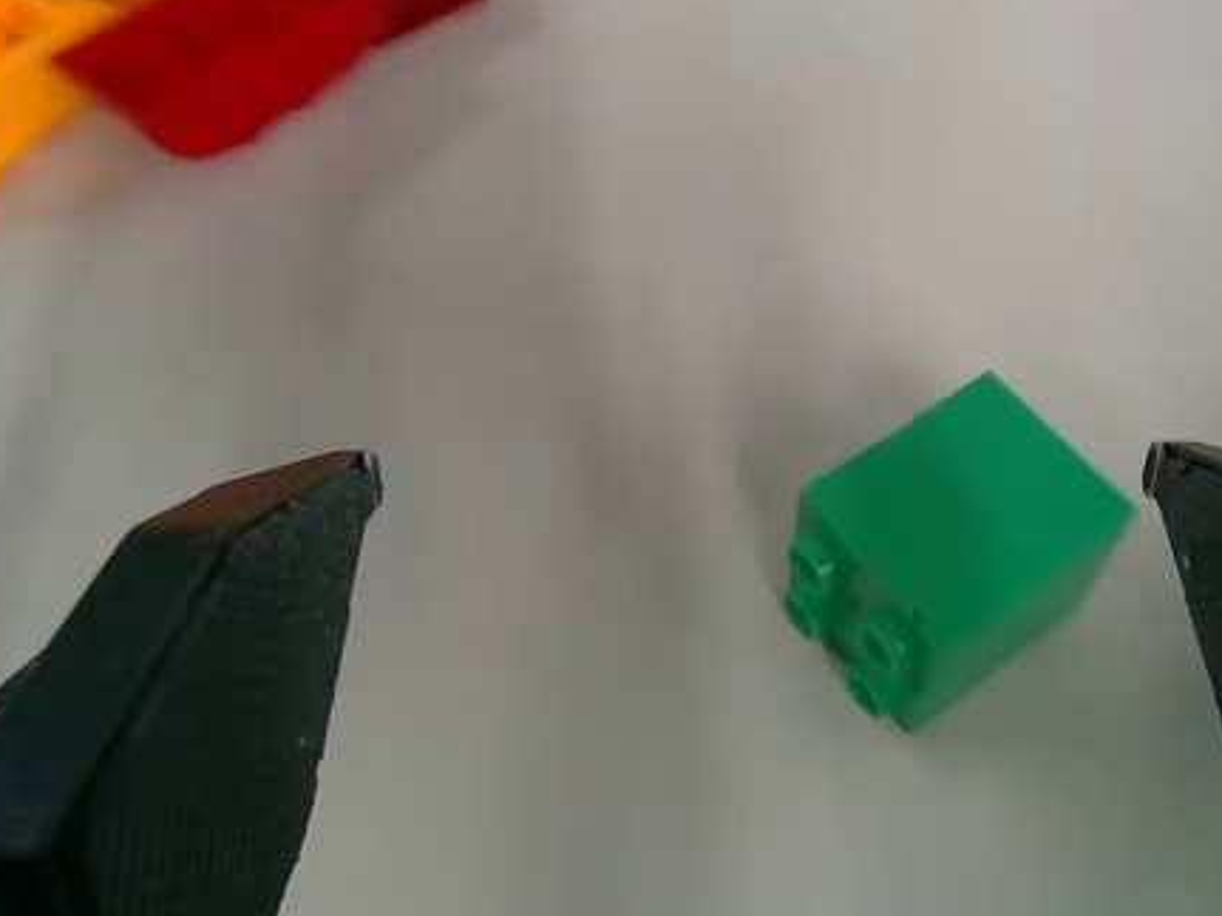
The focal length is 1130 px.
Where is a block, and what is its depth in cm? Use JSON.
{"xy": [956, 548], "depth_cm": 14.4}
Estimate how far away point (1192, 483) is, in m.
0.10
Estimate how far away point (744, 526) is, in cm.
18.2
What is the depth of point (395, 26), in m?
0.26
